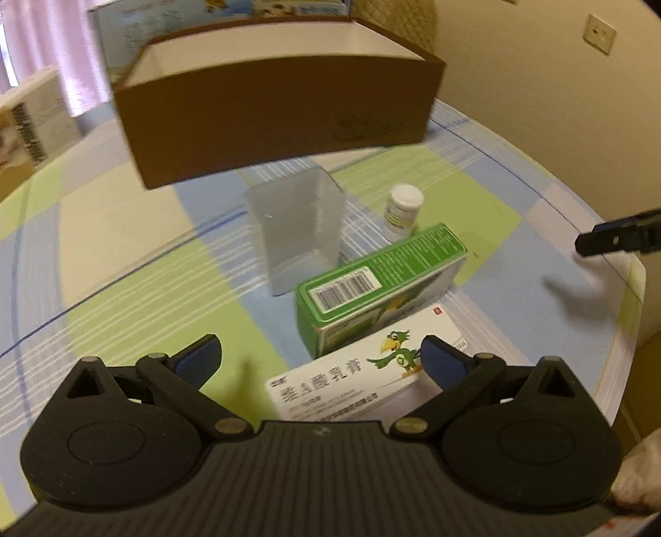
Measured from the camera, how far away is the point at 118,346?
193mm

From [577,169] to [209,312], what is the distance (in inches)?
39.65

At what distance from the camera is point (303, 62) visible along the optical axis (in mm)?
238

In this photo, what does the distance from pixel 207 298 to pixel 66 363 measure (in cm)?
14.0

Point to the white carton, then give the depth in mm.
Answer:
(363,372), 171 mm

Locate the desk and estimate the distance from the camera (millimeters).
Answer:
[124,298], 218 millimeters

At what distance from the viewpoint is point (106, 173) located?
0.307 meters

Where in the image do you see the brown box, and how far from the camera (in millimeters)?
[281, 124], 288 millimeters

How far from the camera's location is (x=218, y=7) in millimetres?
363

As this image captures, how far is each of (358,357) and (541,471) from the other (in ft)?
0.464

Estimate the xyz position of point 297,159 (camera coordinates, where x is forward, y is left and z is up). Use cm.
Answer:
(33.0, 2.8, 11.5)

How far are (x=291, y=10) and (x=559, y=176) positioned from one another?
0.872 m

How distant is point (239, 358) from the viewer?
0.200 metres

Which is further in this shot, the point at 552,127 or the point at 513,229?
the point at 552,127

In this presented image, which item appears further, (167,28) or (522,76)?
(522,76)

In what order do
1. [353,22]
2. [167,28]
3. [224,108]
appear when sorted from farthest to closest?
1. [353,22]
2. [167,28]
3. [224,108]

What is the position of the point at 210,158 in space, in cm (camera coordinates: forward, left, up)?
(29.2, 11.5, 10.9)

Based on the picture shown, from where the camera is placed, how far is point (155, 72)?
36.3 centimetres

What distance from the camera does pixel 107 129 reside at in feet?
1.218

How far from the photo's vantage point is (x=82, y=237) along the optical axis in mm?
249
